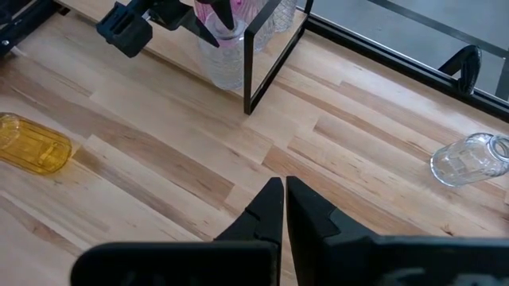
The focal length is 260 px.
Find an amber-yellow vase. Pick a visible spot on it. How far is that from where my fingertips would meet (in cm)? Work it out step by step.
Where the fingertips would meet: at (284, 186), depth ≈ 10.9 cm
Amber-yellow vase: at (32, 144), depth ≈ 31.5 cm
Ahead = object depth − fingertip depth = 31.5 − 10.9 = 20.6 cm
Right of the fingertips ≈ -29.1 cm
Down from the fingertips ≈ -1.6 cm
Straight-line distance = √(ahead² + right² + down²) = √(20.6² + (-29.1)² + (-1.6)²) = 35.7 cm
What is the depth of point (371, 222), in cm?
36.9
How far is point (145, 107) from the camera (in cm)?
41.3
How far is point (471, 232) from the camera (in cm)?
37.1
